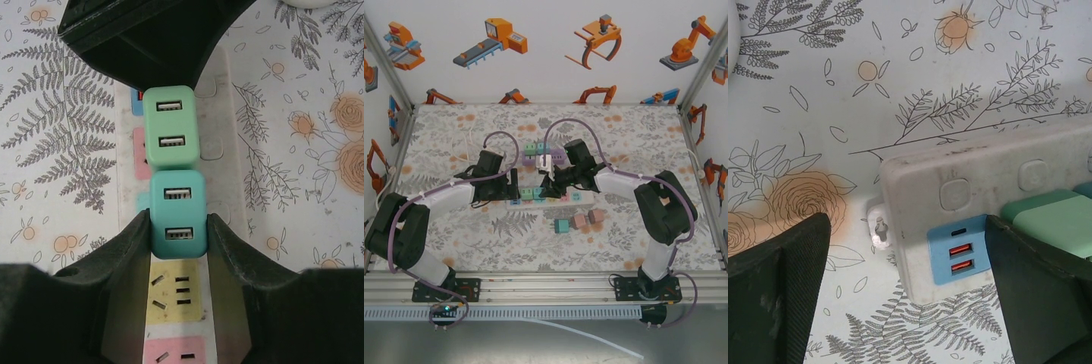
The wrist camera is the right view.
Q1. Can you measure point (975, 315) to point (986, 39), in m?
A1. 0.178 meters

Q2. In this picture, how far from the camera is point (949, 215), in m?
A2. 0.145 meters

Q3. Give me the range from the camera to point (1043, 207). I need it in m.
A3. 0.136 meters

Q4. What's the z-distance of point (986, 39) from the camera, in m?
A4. 0.155 meters

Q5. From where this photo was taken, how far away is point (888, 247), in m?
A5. 0.176 meters

